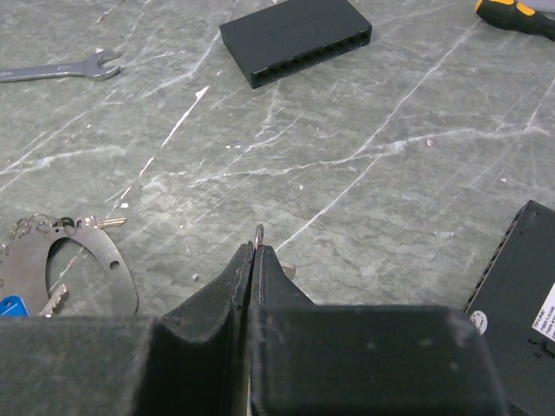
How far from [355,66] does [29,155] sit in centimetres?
39.2

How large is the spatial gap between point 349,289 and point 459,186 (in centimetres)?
14.8

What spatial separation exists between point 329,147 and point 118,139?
23.7 centimetres

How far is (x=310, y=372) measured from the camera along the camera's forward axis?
0.03 metres

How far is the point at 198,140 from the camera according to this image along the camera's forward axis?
411 millimetres

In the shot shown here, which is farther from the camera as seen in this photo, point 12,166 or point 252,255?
point 12,166

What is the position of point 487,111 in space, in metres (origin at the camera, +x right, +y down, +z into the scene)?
(0.223, -0.103, 0.399)

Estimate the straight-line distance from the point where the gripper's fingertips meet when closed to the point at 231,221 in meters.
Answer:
0.21

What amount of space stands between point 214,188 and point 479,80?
1.046 feet

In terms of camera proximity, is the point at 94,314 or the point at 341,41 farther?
the point at 341,41

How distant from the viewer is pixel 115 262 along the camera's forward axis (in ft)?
1.14

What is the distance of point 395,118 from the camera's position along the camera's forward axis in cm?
40.5

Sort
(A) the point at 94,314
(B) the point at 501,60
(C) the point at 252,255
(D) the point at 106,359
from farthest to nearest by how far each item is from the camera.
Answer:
(B) the point at 501,60, (A) the point at 94,314, (C) the point at 252,255, (D) the point at 106,359

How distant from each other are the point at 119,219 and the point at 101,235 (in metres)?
0.02

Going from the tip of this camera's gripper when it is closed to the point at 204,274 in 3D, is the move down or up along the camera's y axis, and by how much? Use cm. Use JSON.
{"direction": "down", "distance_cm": 4.1}

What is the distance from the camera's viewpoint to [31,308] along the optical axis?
329 mm

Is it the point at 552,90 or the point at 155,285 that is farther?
the point at 552,90

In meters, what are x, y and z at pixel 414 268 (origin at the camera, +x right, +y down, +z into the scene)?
(0.116, 0.052, 0.323)

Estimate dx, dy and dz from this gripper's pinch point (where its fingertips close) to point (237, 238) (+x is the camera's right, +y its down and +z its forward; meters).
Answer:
(-0.030, 0.011, 0.201)

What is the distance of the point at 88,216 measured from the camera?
37.4cm

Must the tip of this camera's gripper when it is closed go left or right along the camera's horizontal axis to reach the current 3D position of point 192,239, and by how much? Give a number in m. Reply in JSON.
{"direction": "left", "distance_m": 0.073}

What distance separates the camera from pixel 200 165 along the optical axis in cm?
39.4

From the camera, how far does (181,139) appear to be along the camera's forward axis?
41.3cm

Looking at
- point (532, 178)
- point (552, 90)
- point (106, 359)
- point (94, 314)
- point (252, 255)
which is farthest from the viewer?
point (552, 90)

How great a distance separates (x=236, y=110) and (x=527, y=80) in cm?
32.6

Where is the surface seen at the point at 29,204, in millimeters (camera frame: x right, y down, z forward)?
(-261, -4, 388)

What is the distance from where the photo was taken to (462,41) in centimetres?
45.4
